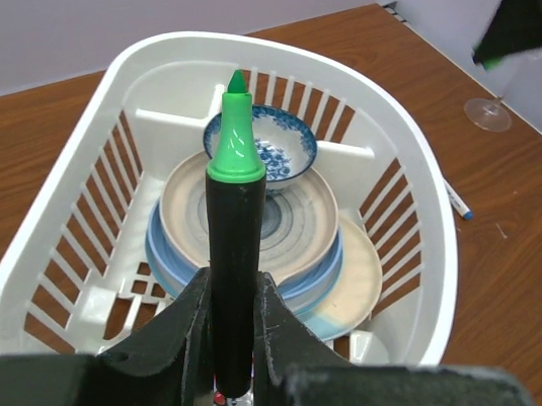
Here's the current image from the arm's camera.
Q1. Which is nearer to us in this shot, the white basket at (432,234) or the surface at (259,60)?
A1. the white basket at (432,234)

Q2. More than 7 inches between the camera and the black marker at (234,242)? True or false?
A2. false

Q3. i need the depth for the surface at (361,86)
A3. 16.9 inches

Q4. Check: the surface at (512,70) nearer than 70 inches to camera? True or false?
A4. true

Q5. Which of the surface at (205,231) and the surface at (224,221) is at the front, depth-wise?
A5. the surface at (224,221)

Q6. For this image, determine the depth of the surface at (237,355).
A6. 4.9 inches

